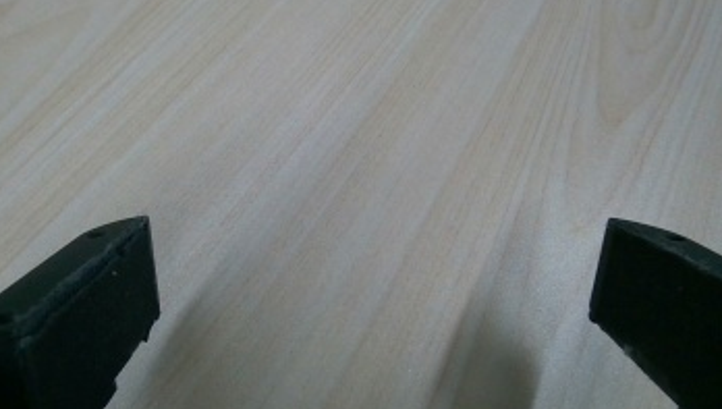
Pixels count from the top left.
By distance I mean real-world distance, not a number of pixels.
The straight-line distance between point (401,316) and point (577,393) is 4.4 cm.
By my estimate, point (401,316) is 11.1 cm from the camera.
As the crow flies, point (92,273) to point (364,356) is 6.3 cm.
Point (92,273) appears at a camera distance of 6.4 cm.
